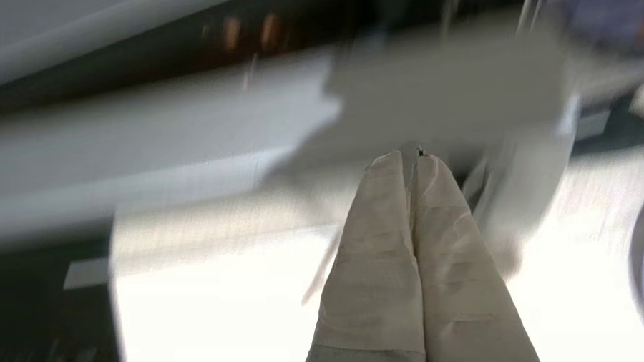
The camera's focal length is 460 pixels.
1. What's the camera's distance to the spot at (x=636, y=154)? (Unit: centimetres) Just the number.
34.2
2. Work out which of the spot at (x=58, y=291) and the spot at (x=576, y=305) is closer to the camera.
spot at (x=576, y=305)
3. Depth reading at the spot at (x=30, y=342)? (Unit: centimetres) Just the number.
46.7
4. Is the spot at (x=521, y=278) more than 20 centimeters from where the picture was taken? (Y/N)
Y
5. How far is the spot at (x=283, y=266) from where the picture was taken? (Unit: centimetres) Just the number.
40.9
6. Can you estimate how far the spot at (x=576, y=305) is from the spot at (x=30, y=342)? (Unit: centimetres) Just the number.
50.0
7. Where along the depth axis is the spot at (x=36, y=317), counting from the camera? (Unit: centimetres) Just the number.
46.9
